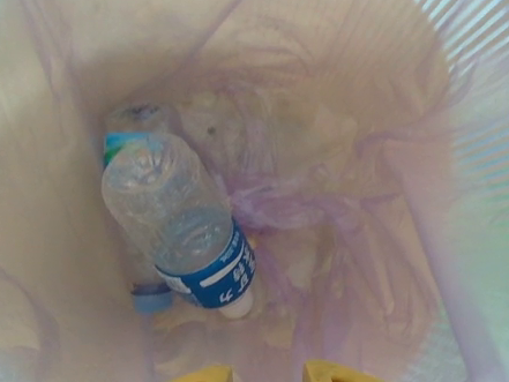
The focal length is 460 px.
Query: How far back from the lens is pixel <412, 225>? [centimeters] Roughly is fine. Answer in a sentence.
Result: Pixel <412, 225> sits 24 centimeters from the camera.
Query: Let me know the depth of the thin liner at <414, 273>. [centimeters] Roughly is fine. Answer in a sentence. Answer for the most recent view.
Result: The image puts the thin liner at <414, 273> at a depth of 23 centimeters.
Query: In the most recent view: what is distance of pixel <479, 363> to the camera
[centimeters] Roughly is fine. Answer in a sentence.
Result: The z-distance from the camera to pixel <479, 363> is 17 centimeters.
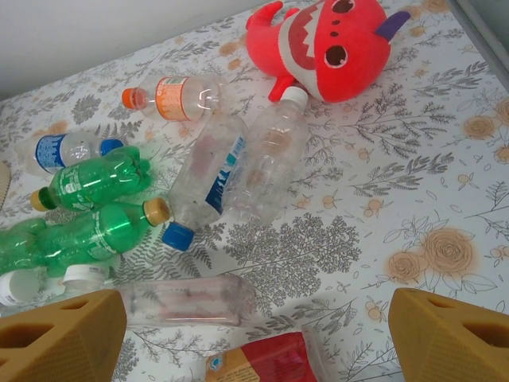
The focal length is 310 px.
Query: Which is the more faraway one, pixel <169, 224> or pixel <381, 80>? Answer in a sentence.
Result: Comparing how far pixel <169, 224> and pixel <381, 80> are from the camera, the farther is pixel <381, 80>.
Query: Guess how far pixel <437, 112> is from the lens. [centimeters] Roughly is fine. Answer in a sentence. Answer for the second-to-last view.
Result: Along the camera's viewing axis, pixel <437, 112> is 24 centimeters out.
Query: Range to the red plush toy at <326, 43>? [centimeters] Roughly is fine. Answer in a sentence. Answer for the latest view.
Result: Measured from the camera, the red plush toy at <326, 43> is 33 centimeters away.
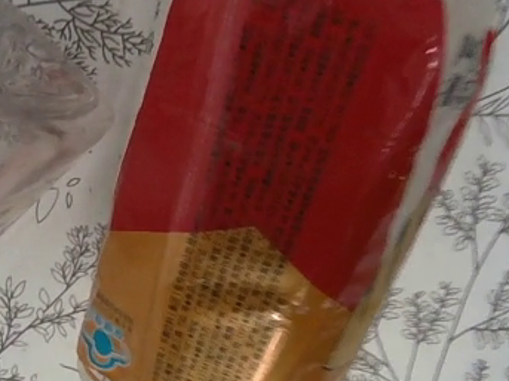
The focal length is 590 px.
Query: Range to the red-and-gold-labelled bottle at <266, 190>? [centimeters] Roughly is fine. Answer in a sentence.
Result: The camera is separated from the red-and-gold-labelled bottle at <266, 190> by 9 centimeters.
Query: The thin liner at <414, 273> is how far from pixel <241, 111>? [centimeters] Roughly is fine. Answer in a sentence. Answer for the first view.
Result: Going straight from pixel <241, 111> to the thin liner at <414, 273> covers 21 centimeters.
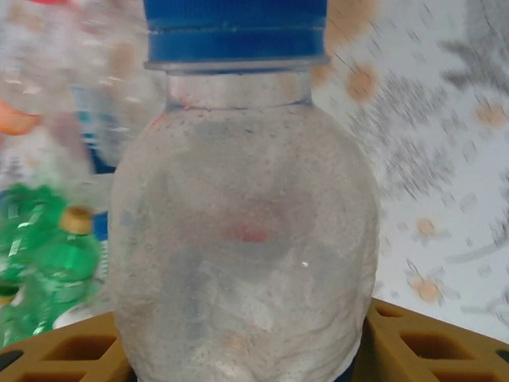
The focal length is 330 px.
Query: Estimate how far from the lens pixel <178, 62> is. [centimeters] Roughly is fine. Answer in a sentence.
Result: In this image, the depth of pixel <178, 62> is roughly 6 centimeters.
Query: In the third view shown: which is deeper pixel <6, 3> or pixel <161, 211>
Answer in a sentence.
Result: Depth comparison of pixel <6, 3> and pixel <161, 211>: the farther is pixel <6, 3>.
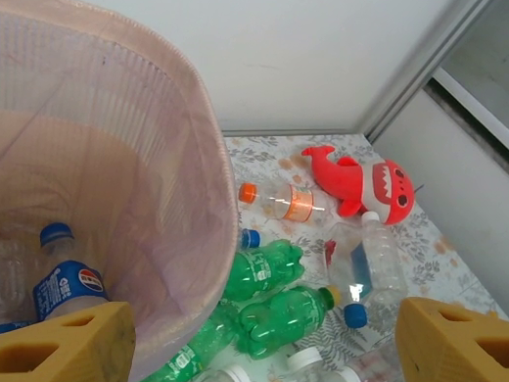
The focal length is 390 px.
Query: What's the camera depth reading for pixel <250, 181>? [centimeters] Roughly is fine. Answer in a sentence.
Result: Pixel <250, 181> appears at a camera distance of 67 centimeters.
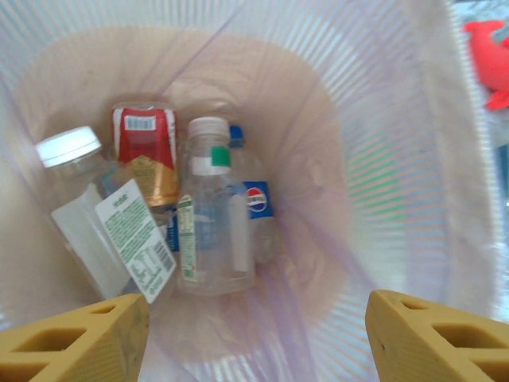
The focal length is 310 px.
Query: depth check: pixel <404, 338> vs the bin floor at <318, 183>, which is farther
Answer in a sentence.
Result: Of the two, pixel <404, 338> and the bin floor at <318, 183>, the farther is the bin floor at <318, 183>.
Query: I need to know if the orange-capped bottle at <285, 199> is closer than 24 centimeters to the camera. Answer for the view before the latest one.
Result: no
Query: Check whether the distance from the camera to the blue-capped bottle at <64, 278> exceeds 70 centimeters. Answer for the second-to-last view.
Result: no
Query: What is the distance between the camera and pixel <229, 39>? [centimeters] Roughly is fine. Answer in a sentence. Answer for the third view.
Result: The camera is separated from pixel <229, 39> by 9 centimeters.
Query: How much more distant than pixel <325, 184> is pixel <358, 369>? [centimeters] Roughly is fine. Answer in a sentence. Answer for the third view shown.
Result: How much farther pixel <358, 369> is than pixel <325, 184> from the camera: 7 centimeters.
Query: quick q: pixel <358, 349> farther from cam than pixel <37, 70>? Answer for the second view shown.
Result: no
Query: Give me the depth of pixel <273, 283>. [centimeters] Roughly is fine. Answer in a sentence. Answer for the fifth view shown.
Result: Pixel <273, 283> appears at a camera distance of 50 centimeters.
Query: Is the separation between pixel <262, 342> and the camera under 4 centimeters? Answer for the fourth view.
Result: no
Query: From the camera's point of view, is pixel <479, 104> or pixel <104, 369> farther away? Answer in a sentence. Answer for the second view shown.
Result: Of pixel <104, 369> and pixel <479, 104>, the more remote from the camera is pixel <479, 104>.
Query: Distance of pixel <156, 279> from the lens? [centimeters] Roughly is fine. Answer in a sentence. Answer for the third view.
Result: The camera sees pixel <156, 279> at a depth of 10 centimeters.
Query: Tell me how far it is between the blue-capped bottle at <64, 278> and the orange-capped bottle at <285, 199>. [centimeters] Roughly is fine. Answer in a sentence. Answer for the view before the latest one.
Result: The direct distance between the blue-capped bottle at <64, 278> and the orange-capped bottle at <285, 199> works out to 35 centimeters.
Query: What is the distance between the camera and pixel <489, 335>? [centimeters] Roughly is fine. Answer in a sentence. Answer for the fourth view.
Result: Pixel <489, 335> is at a depth of 20 centimeters.
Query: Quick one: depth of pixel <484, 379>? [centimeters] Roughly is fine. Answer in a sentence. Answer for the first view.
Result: Pixel <484, 379> has a depth from the camera of 16 centimeters.
